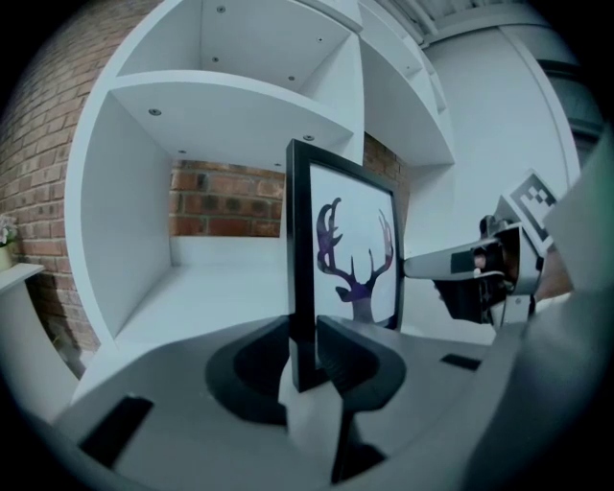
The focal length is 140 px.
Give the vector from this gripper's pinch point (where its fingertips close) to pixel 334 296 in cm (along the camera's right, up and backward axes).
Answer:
(1.6, 1.2, -0.2)

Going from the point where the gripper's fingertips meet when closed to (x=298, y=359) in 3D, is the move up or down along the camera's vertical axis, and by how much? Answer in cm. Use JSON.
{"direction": "down", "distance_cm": 3.7}

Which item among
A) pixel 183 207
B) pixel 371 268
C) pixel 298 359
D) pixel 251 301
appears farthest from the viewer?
pixel 183 207

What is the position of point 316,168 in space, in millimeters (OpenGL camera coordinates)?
(10, 69, -120)

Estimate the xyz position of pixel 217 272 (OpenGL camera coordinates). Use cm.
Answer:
(-17.8, -5.6, -26.6)

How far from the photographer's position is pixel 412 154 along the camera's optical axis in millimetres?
518

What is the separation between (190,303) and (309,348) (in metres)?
0.172

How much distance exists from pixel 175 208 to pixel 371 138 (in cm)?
81.9

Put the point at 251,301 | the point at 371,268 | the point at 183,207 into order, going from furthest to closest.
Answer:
the point at 183,207 → the point at 251,301 → the point at 371,268

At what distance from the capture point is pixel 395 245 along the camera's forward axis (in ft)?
0.526

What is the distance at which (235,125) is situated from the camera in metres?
0.132

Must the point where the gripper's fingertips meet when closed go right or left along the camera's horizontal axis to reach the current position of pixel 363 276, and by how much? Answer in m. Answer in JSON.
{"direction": "right", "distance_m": 0.047}

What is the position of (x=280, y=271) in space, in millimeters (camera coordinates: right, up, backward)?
(-56, -61, -325)

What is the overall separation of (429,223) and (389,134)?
462 mm

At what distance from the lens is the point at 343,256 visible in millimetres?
119

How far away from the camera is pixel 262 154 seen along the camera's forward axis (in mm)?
223

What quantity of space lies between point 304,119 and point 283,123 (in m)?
0.026

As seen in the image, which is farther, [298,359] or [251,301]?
[251,301]

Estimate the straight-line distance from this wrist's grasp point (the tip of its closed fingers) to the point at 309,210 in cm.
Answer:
8.2

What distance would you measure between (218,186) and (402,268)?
434 mm

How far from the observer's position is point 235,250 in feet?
1.046

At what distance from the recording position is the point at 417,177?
24.31 inches

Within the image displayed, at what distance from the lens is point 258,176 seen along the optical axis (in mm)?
382

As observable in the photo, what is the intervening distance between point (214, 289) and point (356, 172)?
25.9 centimetres

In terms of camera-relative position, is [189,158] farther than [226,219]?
No

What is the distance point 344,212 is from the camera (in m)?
0.122

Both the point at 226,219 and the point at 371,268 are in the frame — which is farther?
the point at 226,219
